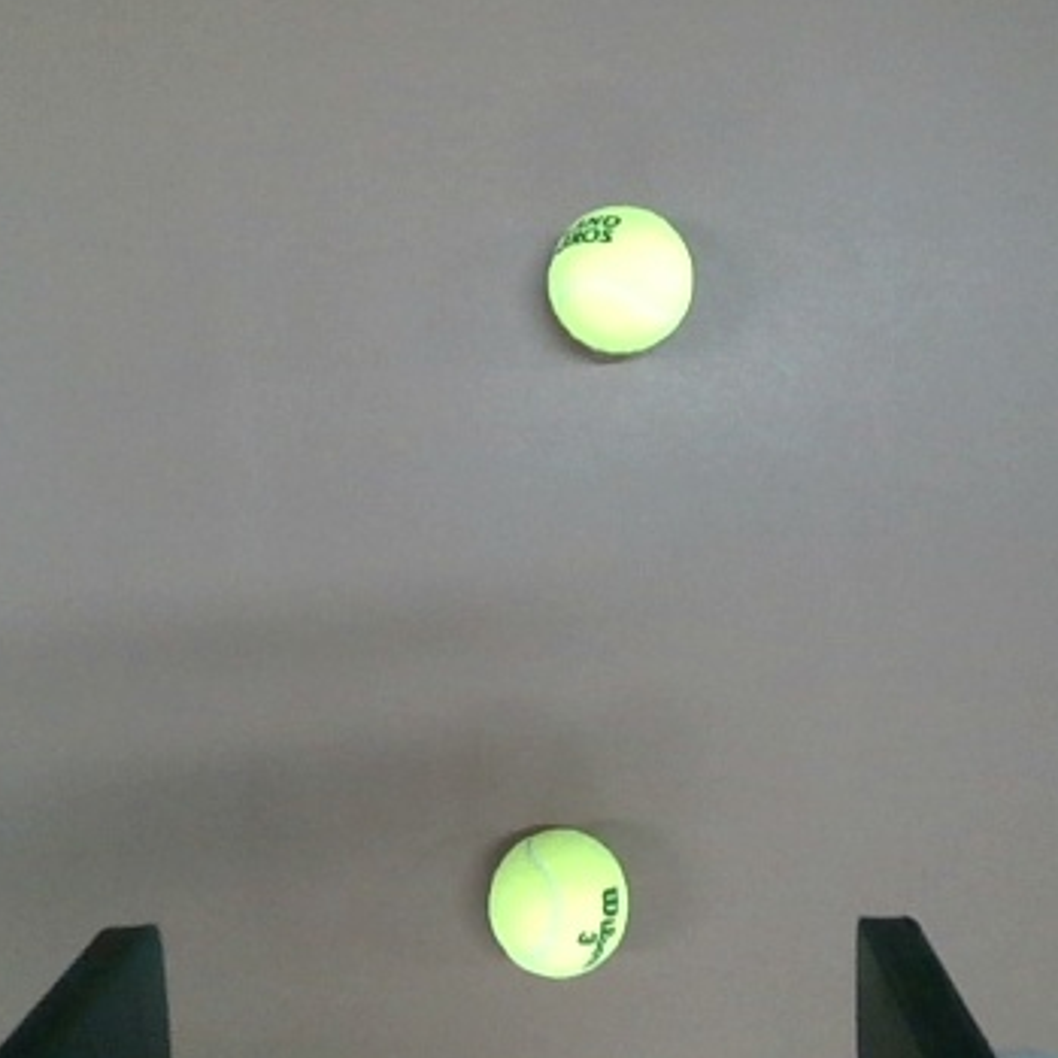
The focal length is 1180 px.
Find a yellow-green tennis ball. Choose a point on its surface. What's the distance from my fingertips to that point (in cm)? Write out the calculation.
Where the fingertips would meet: pixel (512, 941), depth ≈ 16.4 cm
Yellow-green tennis ball: pixel (619, 268), depth ≈ 52.0 cm
Forward = object depth - fingertip depth = 52.0 - 16.4 = 35.6 cm
Right of the fingertips ≈ 2.4 cm
Down from the fingertips ≈ -16.9 cm
Total distance = √(forward² + right² + down²) = √(35.6² + 2.4² + (-16.9)²) = 39.5 cm
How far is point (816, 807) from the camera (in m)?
0.590
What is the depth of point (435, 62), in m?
0.566
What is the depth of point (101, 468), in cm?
57.0
